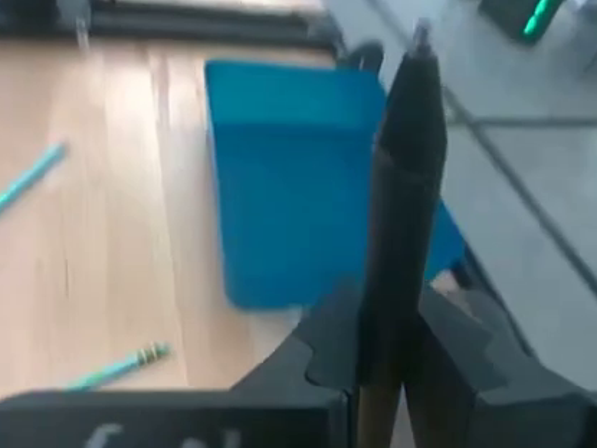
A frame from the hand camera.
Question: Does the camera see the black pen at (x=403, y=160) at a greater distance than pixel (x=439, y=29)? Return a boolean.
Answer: False

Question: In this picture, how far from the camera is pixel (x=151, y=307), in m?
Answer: The depth is 0.344 m.

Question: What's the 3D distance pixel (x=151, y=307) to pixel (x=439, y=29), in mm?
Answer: 3020 mm

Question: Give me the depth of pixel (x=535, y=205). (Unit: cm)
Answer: 187.8 cm from the camera.

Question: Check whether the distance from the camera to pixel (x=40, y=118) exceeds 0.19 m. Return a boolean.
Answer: True

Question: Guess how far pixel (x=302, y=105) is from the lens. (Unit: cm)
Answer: Somewhere near 50.7 cm.

